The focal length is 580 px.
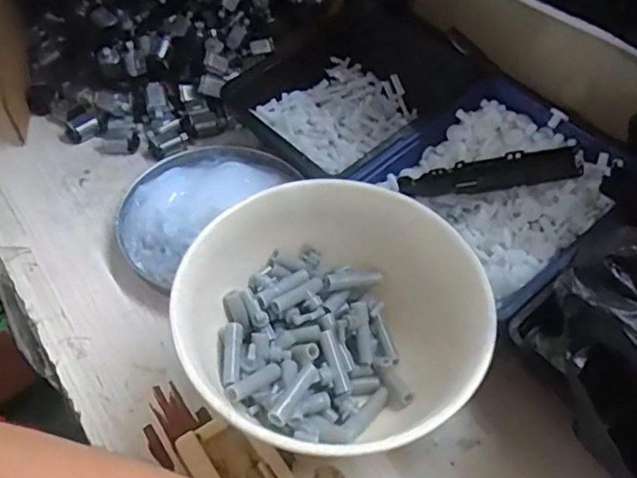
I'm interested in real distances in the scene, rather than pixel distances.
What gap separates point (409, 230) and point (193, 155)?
0.21 m

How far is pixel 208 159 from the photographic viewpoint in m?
0.47

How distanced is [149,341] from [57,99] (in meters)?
0.26

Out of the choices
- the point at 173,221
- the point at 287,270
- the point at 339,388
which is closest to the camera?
the point at 339,388

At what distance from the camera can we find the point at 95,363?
0.37 m

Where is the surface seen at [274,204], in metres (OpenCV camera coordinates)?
(-0.027, -0.021, 0.355)

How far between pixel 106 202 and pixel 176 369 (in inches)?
6.52

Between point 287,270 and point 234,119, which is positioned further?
point 234,119

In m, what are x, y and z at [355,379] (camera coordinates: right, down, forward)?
(0.023, 0.086, 0.356)

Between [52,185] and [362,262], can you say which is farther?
[52,185]

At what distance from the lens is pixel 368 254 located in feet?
1.25

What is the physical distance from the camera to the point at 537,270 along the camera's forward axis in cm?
36.6

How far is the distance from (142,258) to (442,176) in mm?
226

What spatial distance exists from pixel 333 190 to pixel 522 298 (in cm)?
13.1

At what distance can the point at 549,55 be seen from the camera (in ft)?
1.39

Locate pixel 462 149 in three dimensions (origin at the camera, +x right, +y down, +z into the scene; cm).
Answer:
(10.7, -6.6, 43.3)

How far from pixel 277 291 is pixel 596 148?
9.57 inches

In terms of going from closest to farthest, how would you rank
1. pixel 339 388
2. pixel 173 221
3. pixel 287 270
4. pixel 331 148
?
pixel 339 388 → pixel 287 270 → pixel 173 221 → pixel 331 148

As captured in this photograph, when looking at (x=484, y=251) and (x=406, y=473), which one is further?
(x=484, y=251)

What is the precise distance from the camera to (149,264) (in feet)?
1.40

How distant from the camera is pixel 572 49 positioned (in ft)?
1.34

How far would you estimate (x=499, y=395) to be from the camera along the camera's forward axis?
1.155ft

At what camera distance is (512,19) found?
43.5 cm
